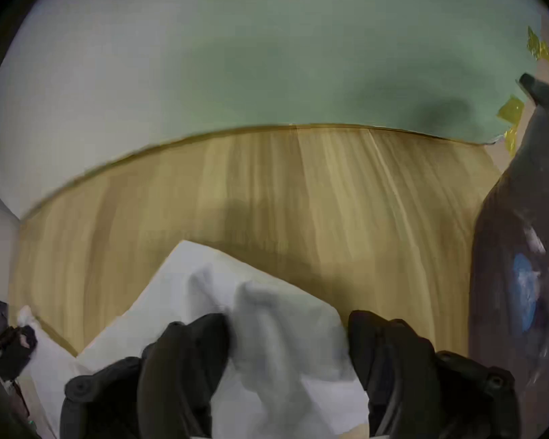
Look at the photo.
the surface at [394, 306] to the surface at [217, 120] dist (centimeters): 22
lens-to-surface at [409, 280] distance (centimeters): 11
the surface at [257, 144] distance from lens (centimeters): 18
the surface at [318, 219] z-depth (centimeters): 14
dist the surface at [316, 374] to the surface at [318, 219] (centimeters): 11
